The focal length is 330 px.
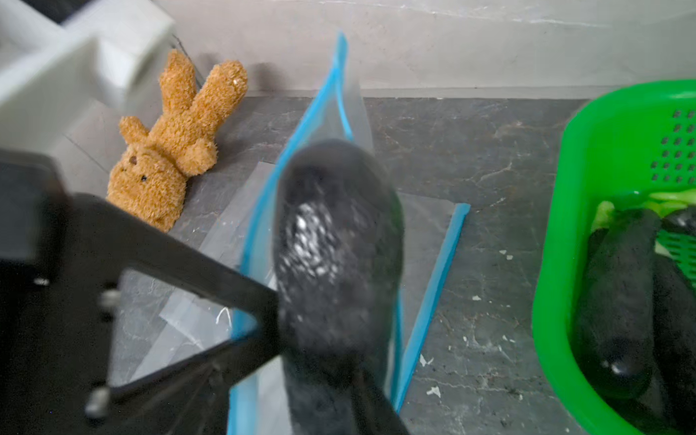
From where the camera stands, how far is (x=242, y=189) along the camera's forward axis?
1.680 ft

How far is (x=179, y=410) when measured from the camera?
0.281 ft

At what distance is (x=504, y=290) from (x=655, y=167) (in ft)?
0.516

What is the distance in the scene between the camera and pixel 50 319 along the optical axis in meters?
0.063

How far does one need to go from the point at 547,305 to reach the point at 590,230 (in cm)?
12.5

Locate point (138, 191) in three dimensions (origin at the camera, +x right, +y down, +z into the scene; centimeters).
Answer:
(-33.3, -3.9, 48.1)

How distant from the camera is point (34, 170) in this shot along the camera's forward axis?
0.055 meters

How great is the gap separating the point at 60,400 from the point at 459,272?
1.136 feet

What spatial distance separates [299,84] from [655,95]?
50.3 cm

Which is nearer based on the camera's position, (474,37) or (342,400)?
(342,400)

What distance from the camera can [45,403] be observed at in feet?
0.201

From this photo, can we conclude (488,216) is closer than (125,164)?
Yes

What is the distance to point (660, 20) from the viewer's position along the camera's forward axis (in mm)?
383

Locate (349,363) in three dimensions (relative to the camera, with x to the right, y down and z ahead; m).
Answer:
(-0.001, 0.036, 0.093)

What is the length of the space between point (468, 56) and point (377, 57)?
131mm

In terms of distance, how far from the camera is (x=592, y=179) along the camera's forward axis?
0.322 meters

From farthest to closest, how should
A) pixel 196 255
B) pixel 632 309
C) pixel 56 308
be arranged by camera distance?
pixel 632 309 → pixel 196 255 → pixel 56 308

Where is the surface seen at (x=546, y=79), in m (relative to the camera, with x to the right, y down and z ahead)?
(0.251, -0.170, 0.469)

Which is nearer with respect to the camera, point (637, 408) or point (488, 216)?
point (637, 408)

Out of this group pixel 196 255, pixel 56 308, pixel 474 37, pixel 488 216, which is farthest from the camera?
pixel 474 37

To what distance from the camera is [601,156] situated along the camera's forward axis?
32.0 centimetres

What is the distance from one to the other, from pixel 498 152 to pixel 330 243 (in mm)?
392

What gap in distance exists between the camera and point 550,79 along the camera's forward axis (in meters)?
0.467
